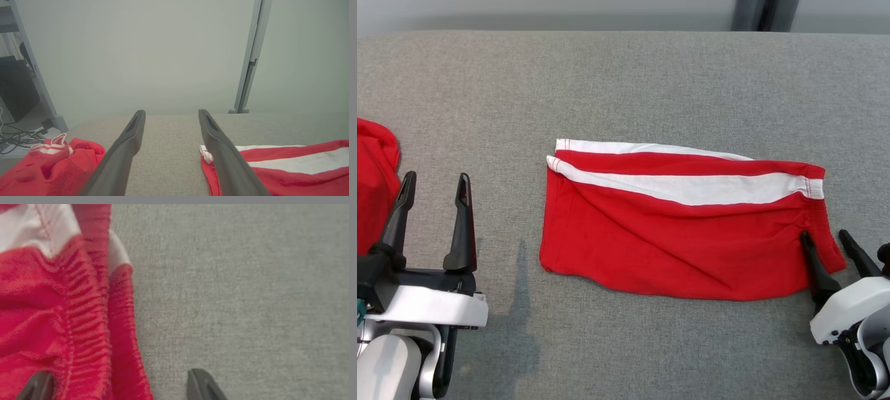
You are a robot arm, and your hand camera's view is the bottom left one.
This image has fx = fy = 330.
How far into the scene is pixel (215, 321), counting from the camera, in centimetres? Roughly 12.0 cm.
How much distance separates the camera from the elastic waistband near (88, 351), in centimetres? It's about 9.6 cm away.
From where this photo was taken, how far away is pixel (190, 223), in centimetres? Roughly 16.5 cm from the viewpoint.
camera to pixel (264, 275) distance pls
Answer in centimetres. 13.5 cm, roughly.
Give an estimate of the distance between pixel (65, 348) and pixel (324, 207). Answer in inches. I'd say 5.2 in.
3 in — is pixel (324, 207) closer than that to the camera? No
